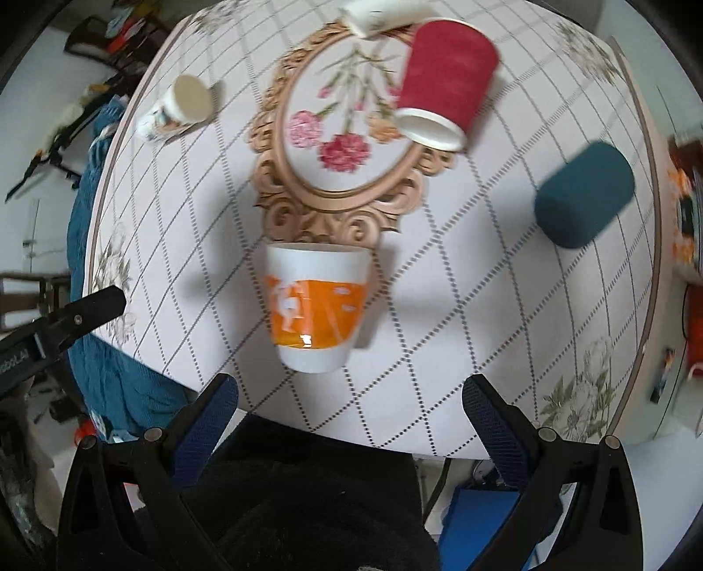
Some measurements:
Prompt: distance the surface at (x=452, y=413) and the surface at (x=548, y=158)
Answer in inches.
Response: 10.5 inches.

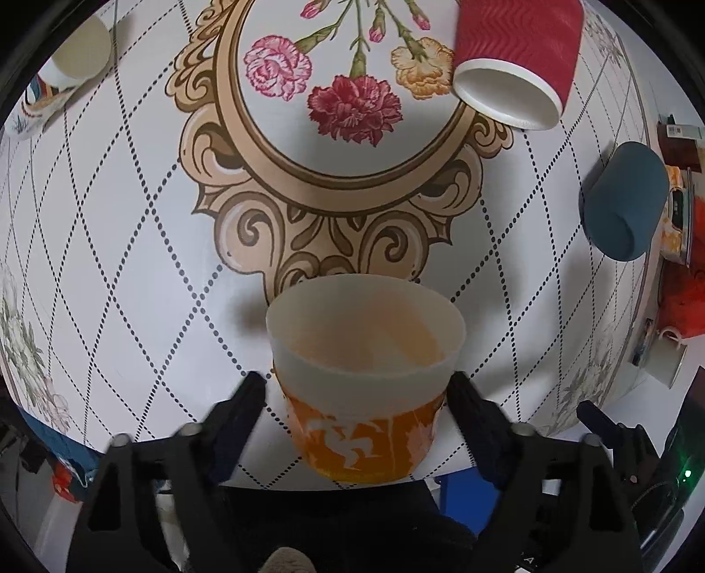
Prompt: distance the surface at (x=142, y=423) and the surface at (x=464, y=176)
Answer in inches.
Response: 11.1 inches.

